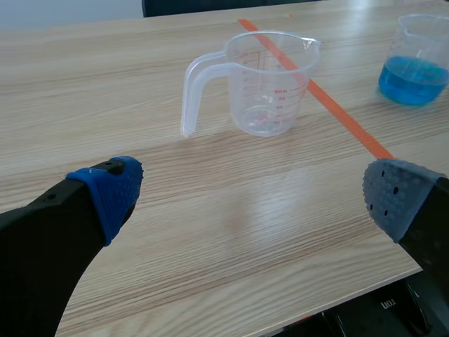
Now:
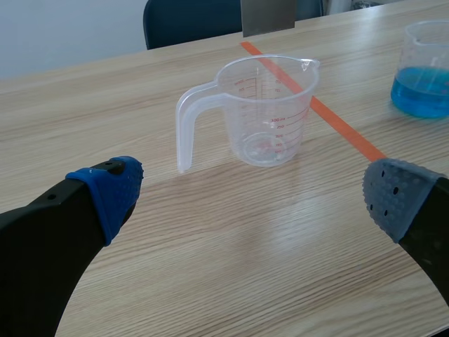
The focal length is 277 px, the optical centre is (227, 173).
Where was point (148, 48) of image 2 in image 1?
[144, 15]
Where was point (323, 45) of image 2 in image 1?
[319, 30]
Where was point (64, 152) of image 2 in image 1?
[66, 111]
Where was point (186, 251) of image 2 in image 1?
[190, 205]
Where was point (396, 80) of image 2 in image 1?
[385, 67]
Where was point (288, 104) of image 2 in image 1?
[292, 78]
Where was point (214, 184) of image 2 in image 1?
[215, 150]
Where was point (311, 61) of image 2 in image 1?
[313, 40]
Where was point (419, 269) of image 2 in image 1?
hidden
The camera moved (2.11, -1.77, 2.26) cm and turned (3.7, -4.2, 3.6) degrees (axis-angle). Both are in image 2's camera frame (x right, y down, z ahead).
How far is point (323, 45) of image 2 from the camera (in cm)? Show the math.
Match in image 1: (319, 30)
Lens distortion: small
Without the rotation = (319, 30) rotated by (-3.7, 4.2, -3.6) degrees = (330, 43)
Parallax in x = 330 - 323 = 7 px, too small to triangulate
Depth by eye ~ 51.5 cm
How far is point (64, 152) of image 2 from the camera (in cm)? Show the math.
Match in image 1: (66, 111)
Lens distortion: small
Without the rotation = (66, 111) rotated by (-3.7, 4.2, -3.6) degrees = (91, 141)
Parallax in x = 91 - 64 = 27 px
Pixels from centre = 91 - 227 = -136 px
Depth = (focal length * move right - pixels from centre * move ahead) / parallax = (277 * 2.11 - (-136) * 2.26) / 27 = (584.47 - (-307.36)) / 27 = 891.83 / 27 = 33.0 cm
